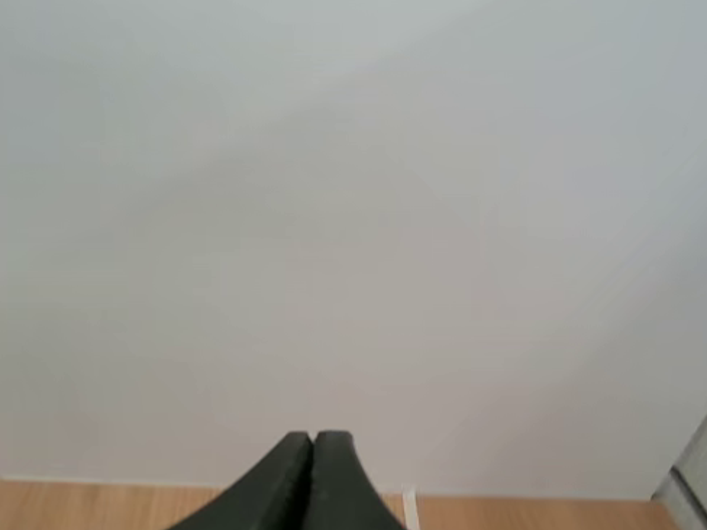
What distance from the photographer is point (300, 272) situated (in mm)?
386

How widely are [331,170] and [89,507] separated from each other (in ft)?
1.136

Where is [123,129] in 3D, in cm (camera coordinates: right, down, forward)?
(-13.0, -7.7, 33.1)

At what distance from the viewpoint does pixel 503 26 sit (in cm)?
31.3

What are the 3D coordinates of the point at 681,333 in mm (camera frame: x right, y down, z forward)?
(265, 55, 436)

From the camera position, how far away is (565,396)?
46.2 centimetres

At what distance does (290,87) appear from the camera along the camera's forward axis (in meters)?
0.324

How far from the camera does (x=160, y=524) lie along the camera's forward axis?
453mm

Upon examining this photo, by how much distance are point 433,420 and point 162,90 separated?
0.322 metres

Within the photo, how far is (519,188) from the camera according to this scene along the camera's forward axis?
363 millimetres

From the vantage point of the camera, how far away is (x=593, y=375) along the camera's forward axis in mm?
452

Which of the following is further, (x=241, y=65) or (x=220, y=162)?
(x=220, y=162)

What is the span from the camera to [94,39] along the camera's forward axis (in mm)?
307

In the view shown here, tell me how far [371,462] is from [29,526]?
0.277 m

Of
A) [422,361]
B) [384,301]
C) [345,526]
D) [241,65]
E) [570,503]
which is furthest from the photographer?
[570,503]

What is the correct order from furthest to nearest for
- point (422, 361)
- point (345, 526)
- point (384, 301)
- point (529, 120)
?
1. point (422, 361)
2. point (384, 301)
3. point (529, 120)
4. point (345, 526)

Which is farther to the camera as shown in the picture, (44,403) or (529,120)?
(44,403)

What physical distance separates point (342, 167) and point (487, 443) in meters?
0.287

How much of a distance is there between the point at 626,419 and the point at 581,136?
27.6 centimetres

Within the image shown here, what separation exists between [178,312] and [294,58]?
18.9 centimetres

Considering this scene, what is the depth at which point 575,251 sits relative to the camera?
1.280 ft

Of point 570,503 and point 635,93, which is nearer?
point 635,93

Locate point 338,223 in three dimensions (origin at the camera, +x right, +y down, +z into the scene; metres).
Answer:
(-0.009, -0.026, 0.369)
